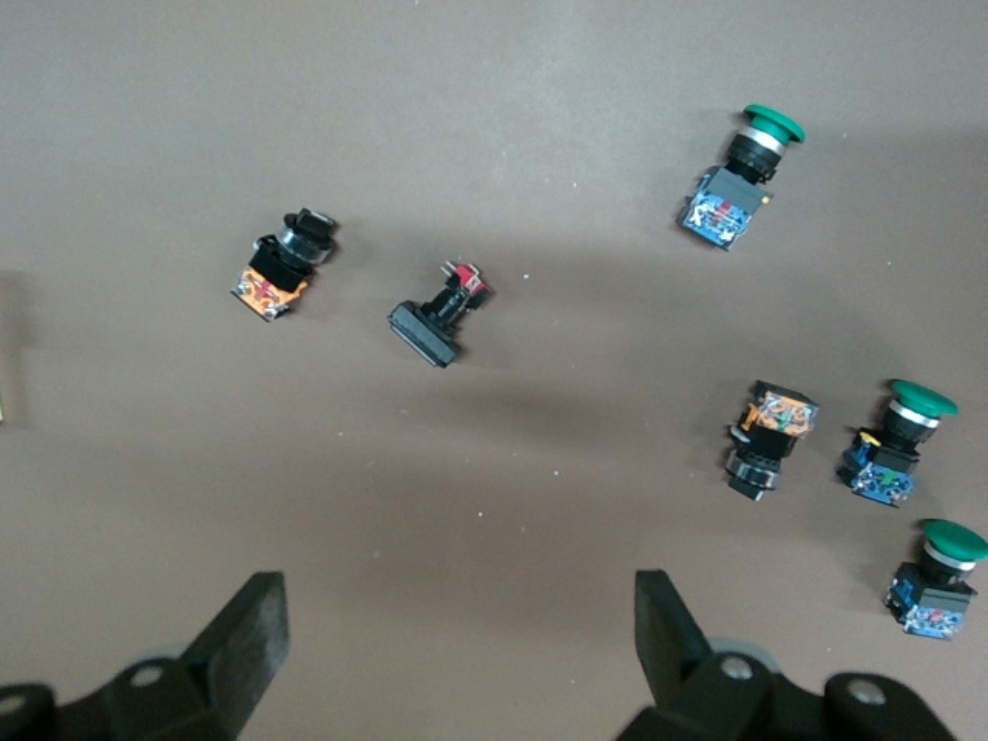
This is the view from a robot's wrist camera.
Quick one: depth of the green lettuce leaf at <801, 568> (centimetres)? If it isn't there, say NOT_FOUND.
NOT_FOUND
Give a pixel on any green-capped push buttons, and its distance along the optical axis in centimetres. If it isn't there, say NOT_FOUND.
<903, 443>, 38.4 centimeters
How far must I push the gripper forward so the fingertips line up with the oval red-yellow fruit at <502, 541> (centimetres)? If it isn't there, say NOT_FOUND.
NOT_FOUND
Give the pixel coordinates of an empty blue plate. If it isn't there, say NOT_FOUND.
NOT_FOUND
